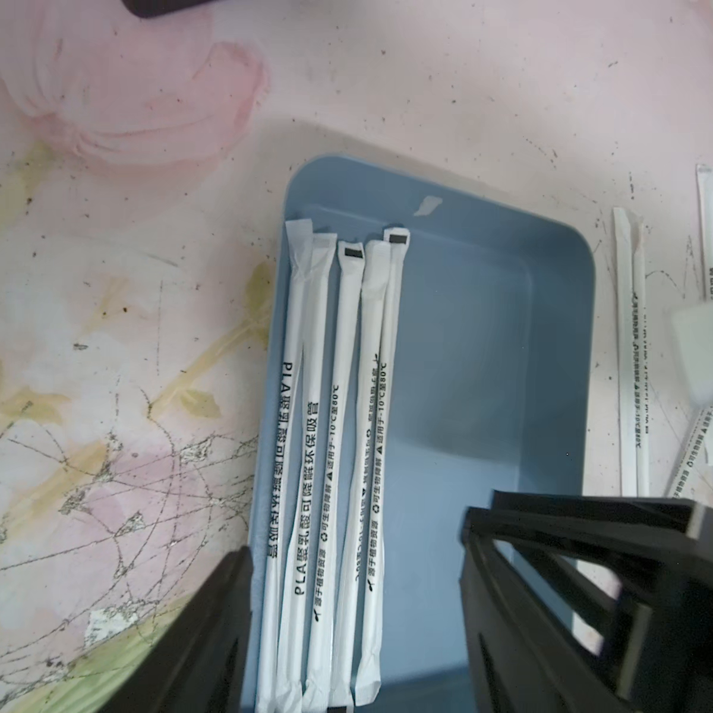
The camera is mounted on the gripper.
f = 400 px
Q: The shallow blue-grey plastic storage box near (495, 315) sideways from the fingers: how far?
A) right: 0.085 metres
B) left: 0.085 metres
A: A) right: 0.085 metres
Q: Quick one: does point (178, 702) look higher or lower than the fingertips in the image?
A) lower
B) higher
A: A) lower
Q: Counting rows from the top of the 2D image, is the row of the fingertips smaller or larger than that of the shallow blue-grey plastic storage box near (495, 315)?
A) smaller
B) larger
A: B) larger
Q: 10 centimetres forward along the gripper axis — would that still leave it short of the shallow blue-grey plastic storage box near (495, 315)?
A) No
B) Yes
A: B) Yes
